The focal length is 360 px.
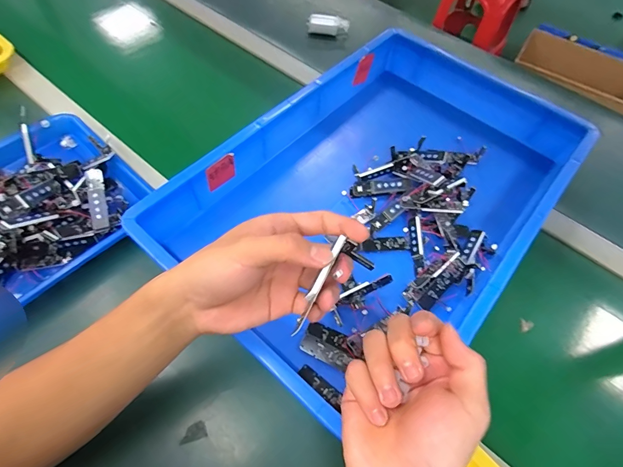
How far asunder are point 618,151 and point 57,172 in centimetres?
92.1

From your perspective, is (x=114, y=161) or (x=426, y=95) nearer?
(x=114, y=161)

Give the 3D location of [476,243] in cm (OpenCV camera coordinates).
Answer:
(20.7, 1.3, 45.6)

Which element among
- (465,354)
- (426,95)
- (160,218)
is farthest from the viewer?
(426,95)

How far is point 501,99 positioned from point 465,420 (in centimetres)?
56.0

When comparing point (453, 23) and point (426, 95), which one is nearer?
point (426, 95)

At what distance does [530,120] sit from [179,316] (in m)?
0.607

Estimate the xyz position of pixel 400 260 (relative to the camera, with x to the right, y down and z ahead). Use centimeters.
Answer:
(11.4, 3.4, 46.5)

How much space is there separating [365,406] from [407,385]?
33 millimetres

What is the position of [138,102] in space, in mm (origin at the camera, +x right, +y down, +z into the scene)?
(-943, -716, 1983)

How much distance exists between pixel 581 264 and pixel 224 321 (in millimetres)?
564

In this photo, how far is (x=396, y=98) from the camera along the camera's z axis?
635mm

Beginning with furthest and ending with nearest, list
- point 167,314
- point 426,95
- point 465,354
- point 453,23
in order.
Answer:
1. point 453,23
2. point 426,95
3. point 167,314
4. point 465,354

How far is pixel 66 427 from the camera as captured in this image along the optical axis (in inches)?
11.08

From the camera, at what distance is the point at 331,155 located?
56.7cm

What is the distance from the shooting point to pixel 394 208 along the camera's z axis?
0.490 meters

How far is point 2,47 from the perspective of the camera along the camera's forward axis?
62.8 cm

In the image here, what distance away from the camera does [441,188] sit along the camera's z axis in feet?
1.569

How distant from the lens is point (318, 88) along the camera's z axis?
21.42 inches

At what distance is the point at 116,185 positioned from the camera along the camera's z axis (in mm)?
510

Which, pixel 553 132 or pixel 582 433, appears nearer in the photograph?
pixel 582 433

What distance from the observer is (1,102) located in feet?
1.952

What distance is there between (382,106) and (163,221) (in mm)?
408
